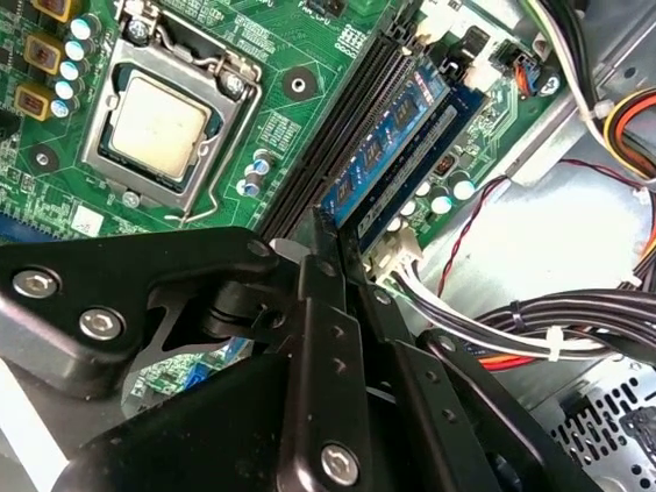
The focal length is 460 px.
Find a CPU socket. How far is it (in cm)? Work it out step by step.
Pixel: (169, 122)
Opposite edges: (126, 189), (206, 36)
Apparent span = √((206 − 126)² + (189 − 36)²) = 173 px
Actual span ≈ 6.5 cm
Distance from the camera = focal length × actual span ÷ apparent span = 460 × 6.5 ÷ 173 = 17.3 cm
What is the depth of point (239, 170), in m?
0.183
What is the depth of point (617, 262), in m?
0.216
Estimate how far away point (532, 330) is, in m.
0.160
